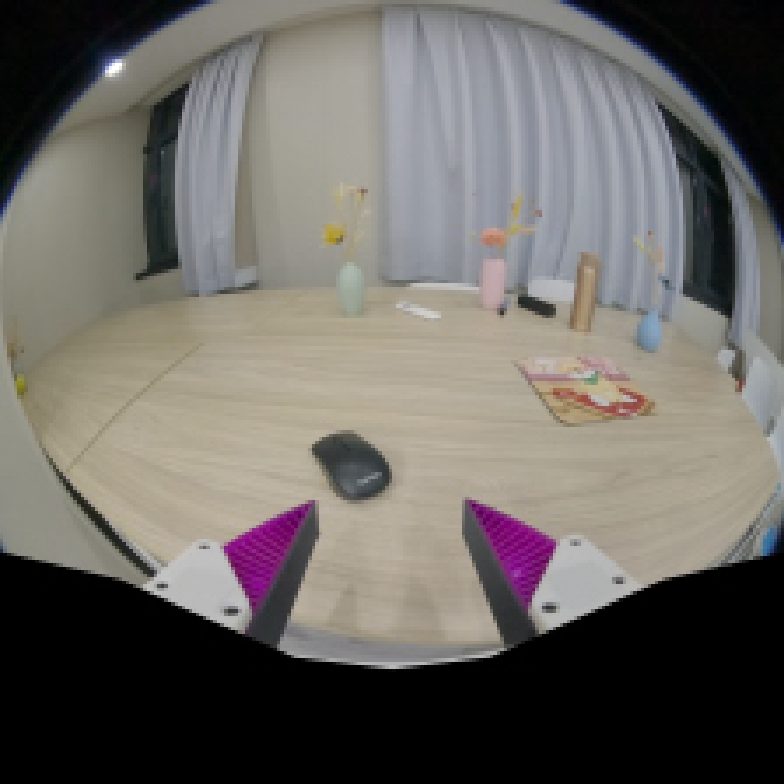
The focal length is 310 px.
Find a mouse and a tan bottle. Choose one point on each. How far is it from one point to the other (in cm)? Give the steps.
Mouse: pixel (355, 470), depth ≈ 28.8 cm
Tan bottle: pixel (582, 306), depth ≈ 66.4 cm
Offset in the image plane ≈ 60.9 cm
Depth offset = 66.4 - 28.8 = 37.6 cm
Total distance = √(offset in the image plane² + depth offset²) = √(60.9² + 37.6²) = 71.6 cm
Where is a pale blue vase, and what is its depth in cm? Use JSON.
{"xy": [348, 278], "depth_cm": 69.6}
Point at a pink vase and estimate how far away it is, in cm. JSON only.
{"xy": [495, 271], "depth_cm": 74.0}
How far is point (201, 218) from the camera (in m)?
1.09
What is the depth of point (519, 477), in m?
0.31
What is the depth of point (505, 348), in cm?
59.8
